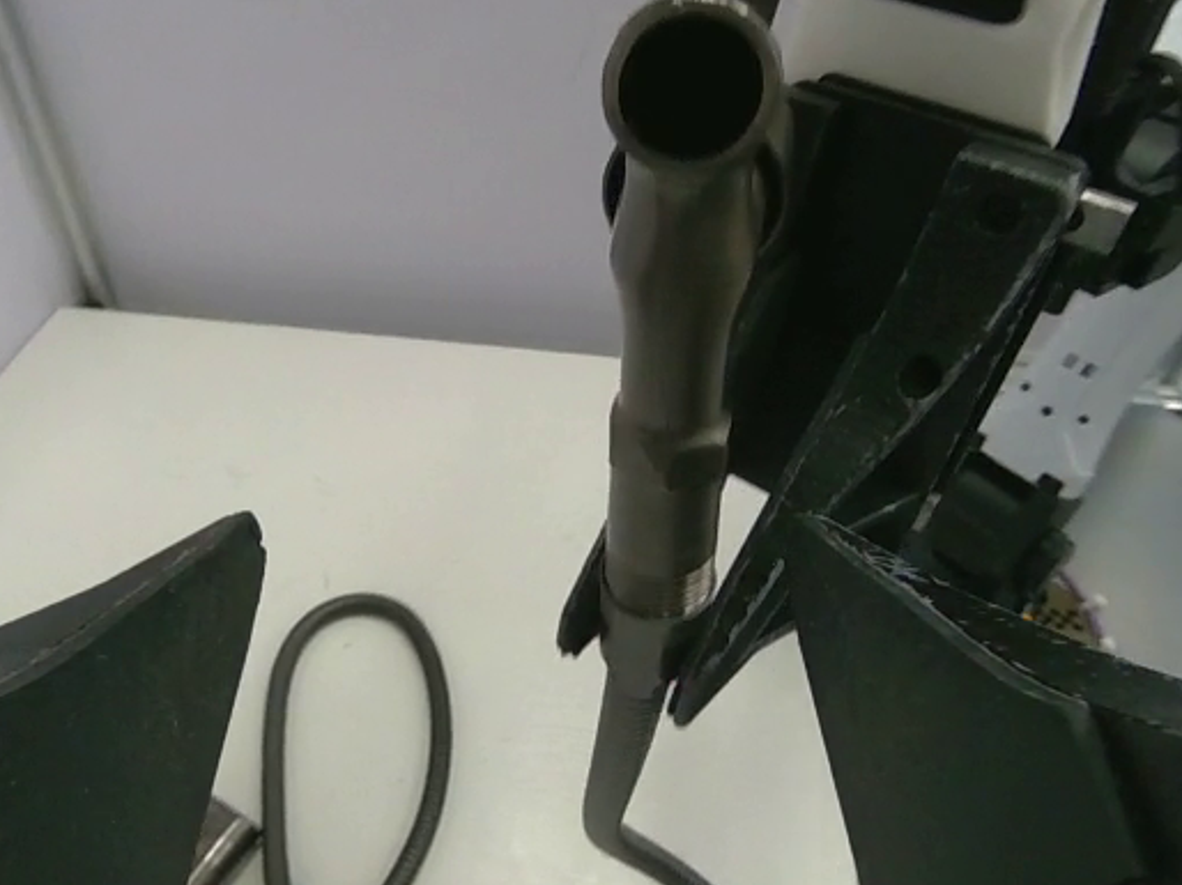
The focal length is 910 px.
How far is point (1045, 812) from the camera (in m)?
0.073
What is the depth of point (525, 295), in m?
0.857
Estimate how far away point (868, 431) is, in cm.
17.6
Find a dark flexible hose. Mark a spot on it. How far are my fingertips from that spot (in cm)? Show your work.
Where the fingertips would meet: at (522, 537), depth ≈ 14.9 cm
Dark flexible hose: at (380, 608), depth ≈ 60.3 cm
Ahead = object depth - fingertip depth = 60.3 - 14.9 = 45.4 cm
Right of the fingertips ≈ -10.0 cm
Down from the fingertips ≈ 10.0 cm
Total distance = sqrt(ahead^2 + right^2 + down^2) = sqrt(45.4^2 + (-10.0)^2 + 10.0^2) = 47.6 cm
